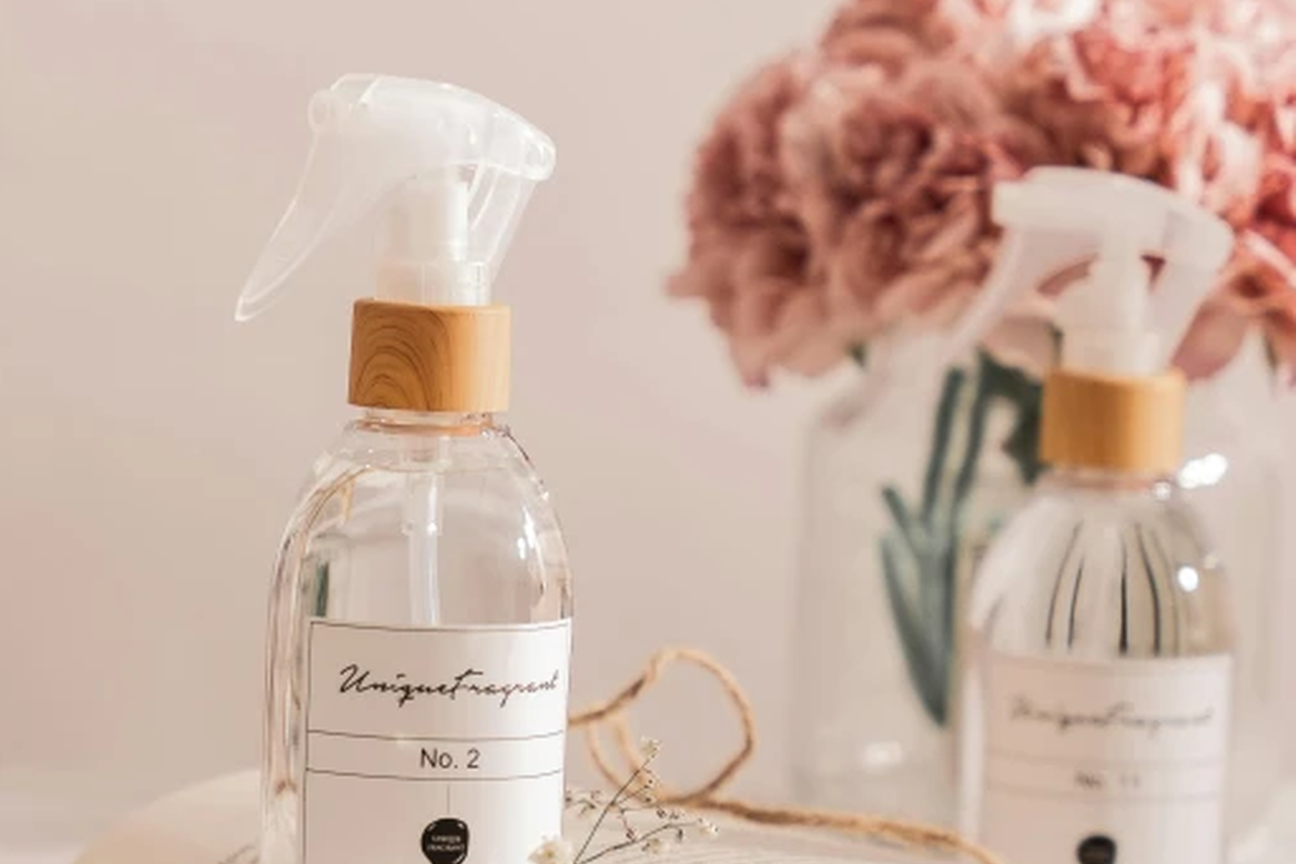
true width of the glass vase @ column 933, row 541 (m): 0.131
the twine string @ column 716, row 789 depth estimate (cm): 93.3
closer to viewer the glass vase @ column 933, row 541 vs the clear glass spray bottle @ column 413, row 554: clear glass spray bottle
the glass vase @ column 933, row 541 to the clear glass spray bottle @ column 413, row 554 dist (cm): 30.1
